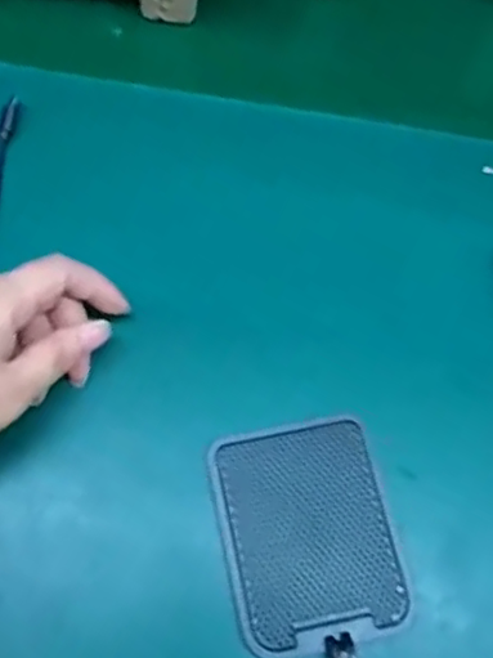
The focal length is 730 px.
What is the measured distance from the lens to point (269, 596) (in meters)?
0.334

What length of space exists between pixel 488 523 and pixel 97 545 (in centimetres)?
19.6

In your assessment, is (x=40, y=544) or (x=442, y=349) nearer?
(x=40, y=544)

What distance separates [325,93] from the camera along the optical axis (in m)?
0.538

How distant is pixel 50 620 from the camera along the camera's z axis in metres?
0.352

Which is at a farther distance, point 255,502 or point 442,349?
point 442,349

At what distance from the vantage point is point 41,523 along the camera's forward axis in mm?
359

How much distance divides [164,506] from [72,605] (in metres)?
0.064

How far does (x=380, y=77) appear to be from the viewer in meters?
0.524

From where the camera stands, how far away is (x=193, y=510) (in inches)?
15.08

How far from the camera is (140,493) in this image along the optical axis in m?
0.378

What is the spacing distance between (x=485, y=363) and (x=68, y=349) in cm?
22.0

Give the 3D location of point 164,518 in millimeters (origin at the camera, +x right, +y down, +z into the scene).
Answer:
(-43, 97, 378)

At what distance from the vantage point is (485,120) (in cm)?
53.5

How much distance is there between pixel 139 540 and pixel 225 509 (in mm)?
58

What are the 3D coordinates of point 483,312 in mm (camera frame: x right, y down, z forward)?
(127, -10, 407)

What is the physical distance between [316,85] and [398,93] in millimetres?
60

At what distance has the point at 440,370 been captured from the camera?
40.5 cm

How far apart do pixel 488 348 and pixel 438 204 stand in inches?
3.33

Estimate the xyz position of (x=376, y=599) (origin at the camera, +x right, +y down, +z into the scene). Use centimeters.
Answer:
(5.7, 12.0, 33.8)
